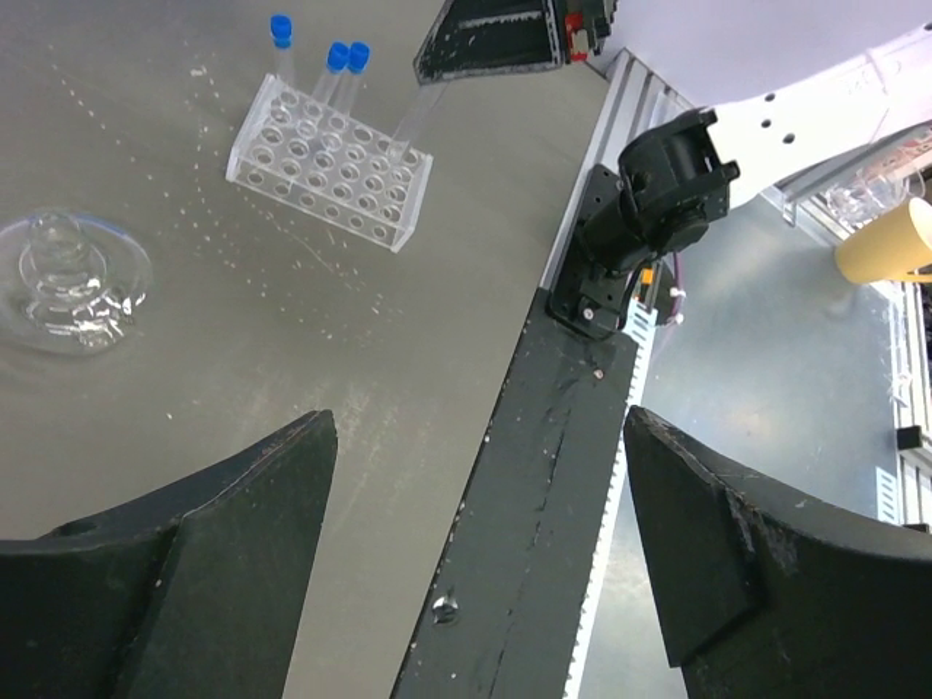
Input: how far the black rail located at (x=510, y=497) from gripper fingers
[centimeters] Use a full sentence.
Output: Measured from the fingertips, the black rail located at (x=510, y=497) is 28.6 centimeters away.
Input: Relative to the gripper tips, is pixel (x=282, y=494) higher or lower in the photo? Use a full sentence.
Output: Pixel (x=282, y=494) is lower in the photo.
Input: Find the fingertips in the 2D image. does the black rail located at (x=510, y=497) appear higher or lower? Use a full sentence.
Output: In the 2D image, the black rail located at (x=510, y=497) appears lower than the fingertips.
